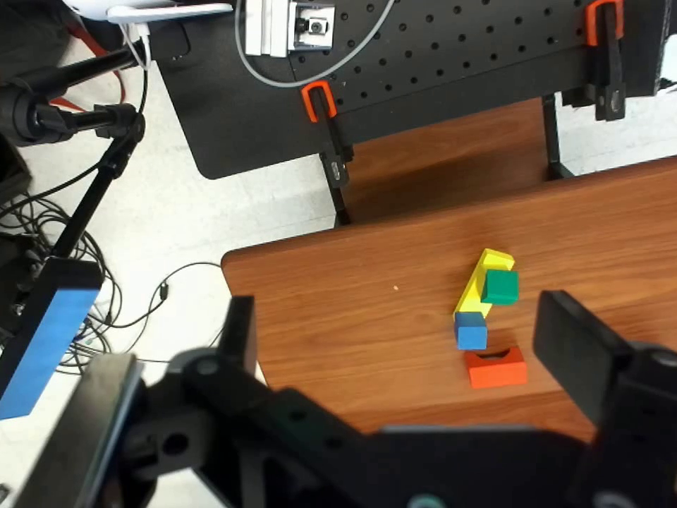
Input: From where this photo was taken, how far away is pixel <435, 100>?
Output: About 54.3cm.
Input: Which has the larger depth value, pixel <501, 142> or pixel <546, 315>?
Output: Pixel <501, 142>.
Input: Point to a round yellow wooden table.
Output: The camera can't see the round yellow wooden table from here.
Input: Find any table and give the pixel.
Output: <338, 303>
